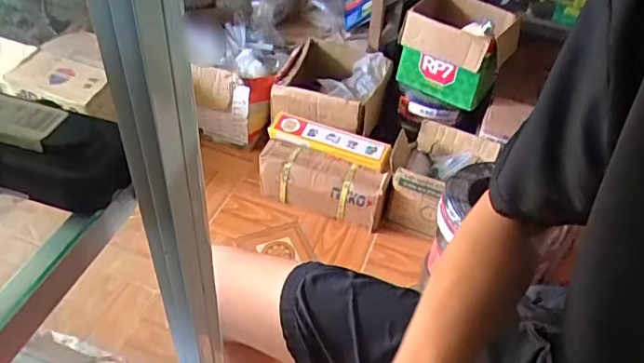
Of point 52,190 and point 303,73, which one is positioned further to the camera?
point 303,73

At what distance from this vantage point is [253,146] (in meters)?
1.361

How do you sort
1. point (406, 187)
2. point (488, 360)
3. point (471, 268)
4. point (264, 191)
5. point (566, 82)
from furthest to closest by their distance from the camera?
point (264, 191) → point (406, 187) → point (488, 360) → point (471, 268) → point (566, 82)

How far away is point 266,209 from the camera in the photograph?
130.4 cm

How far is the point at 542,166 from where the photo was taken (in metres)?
0.346

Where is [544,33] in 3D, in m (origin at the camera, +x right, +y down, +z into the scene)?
(0.534, -0.353, 1.237)

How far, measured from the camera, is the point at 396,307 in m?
0.528

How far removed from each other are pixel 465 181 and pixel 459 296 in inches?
25.00

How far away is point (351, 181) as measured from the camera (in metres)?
1.215

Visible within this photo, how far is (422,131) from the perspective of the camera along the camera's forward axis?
1.249 meters

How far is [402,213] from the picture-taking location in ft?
4.039

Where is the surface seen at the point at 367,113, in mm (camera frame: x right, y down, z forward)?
(106, -160, 1212)

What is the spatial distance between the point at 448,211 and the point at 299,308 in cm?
48.9

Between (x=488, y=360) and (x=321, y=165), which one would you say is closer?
(x=488, y=360)

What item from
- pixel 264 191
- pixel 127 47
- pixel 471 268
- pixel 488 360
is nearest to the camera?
pixel 127 47

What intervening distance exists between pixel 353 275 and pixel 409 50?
2.399ft

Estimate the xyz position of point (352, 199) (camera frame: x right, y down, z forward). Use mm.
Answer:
(70, 42, 1193)

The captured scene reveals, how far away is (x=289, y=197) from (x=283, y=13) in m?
0.453

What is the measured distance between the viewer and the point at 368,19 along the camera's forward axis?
1282 mm

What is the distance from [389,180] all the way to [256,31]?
50.9 centimetres

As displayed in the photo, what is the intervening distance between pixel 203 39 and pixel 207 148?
28.2 centimetres

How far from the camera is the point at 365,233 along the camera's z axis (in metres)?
1.248

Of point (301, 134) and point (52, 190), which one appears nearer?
point (52, 190)
